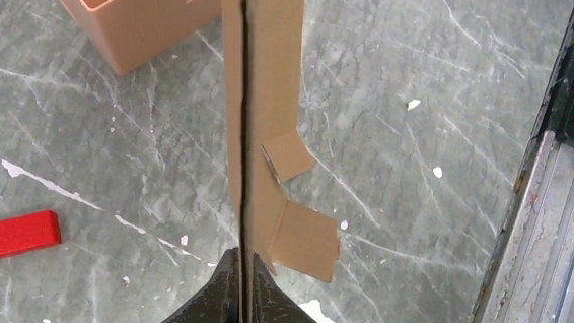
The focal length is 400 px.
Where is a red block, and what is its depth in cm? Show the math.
Position in the image: (16, 235)
Endpoints: (15, 218), (23, 252)
Apparent size = √((23 - 15)² + (252 - 218)²) = 35 px
Real size ≈ 3.0 cm
Depth = focal length × real size / apparent size = 400 × 3.0 / 35 = 34.3 cm
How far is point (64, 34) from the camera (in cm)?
37.8
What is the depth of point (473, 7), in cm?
41.7
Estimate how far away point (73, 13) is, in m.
0.364
